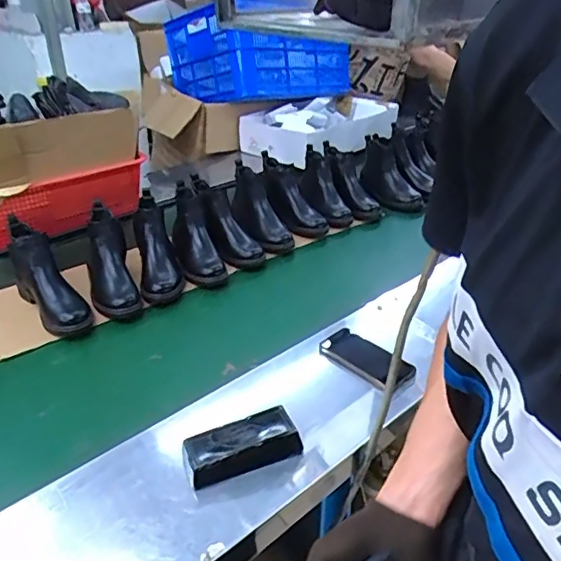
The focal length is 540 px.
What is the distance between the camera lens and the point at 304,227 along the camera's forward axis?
1.330 metres

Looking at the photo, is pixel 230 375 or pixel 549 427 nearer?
pixel 549 427

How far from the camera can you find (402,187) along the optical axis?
1.458 m

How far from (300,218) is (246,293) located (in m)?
0.259

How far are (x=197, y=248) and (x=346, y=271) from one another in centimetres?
33.1

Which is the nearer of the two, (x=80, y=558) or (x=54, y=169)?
(x=80, y=558)

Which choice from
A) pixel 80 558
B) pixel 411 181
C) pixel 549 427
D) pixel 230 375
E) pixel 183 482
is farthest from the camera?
pixel 411 181

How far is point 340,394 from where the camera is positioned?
5.331 feet

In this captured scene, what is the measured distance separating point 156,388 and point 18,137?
0.570 meters

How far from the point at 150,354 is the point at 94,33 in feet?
4.140

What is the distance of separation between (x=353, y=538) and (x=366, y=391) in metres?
1.221

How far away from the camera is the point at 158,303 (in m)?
1.099

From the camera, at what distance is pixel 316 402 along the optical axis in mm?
1579

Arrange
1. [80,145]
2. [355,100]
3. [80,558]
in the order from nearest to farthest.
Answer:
[80,558] → [80,145] → [355,100]

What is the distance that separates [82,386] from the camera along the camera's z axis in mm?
920

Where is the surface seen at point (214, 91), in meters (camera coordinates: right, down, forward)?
(-0.203, -0.584, 1.663)

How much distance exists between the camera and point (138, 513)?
670mm

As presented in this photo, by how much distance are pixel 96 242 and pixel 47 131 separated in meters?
0.241

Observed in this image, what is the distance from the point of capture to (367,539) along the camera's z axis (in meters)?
0.439

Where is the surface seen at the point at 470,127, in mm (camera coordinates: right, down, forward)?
(109, -87, 308)

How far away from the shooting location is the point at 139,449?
30.06 inches

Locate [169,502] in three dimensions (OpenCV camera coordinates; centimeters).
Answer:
(-14.1, 28.2, 68.5)

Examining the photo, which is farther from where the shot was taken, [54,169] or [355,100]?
[355,100]
